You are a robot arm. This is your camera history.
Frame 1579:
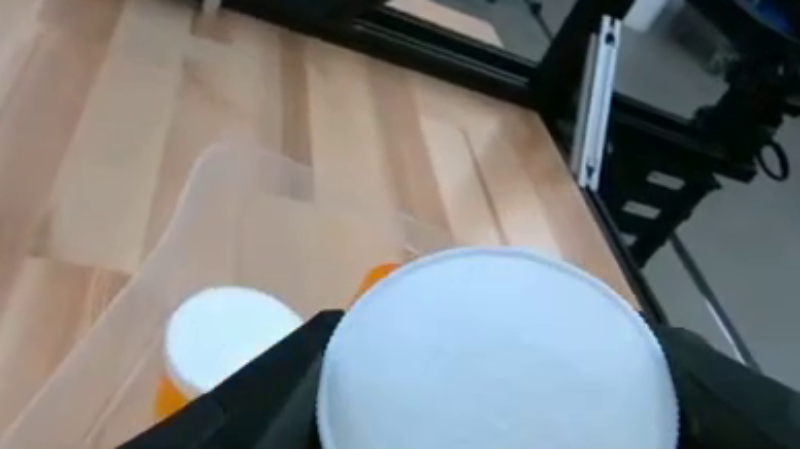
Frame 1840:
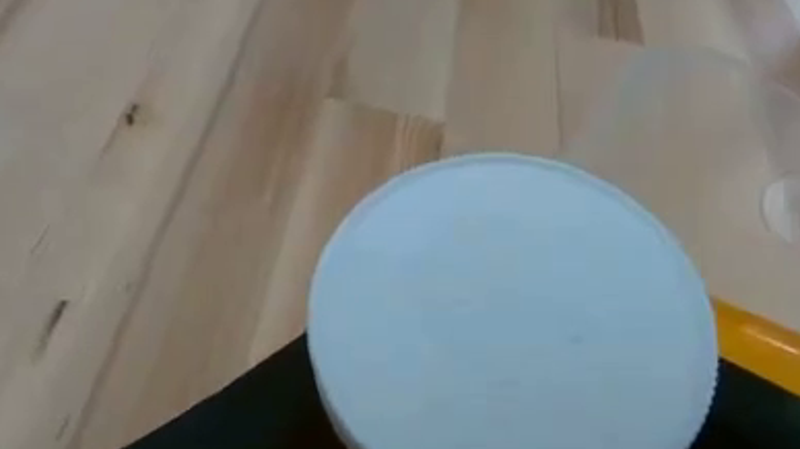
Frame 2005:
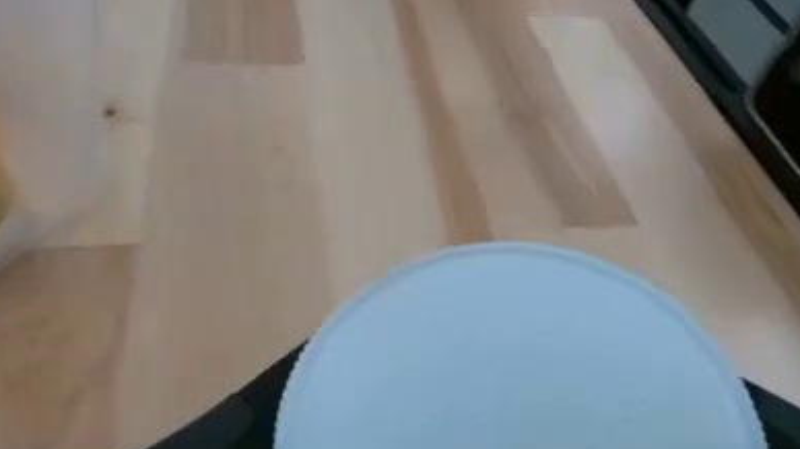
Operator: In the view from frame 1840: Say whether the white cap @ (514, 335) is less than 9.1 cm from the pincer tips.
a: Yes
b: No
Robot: a: Yes
